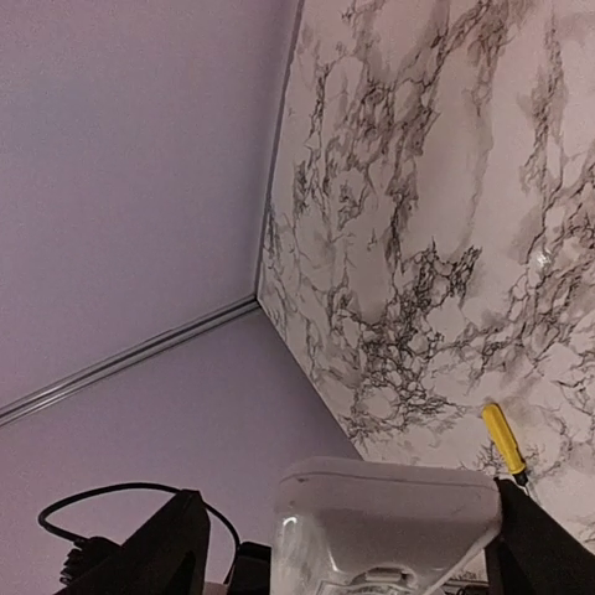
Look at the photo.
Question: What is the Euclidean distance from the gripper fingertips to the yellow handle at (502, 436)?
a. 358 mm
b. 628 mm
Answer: a

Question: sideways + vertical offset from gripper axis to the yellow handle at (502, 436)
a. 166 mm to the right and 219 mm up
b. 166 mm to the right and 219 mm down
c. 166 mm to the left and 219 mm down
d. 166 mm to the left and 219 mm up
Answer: b

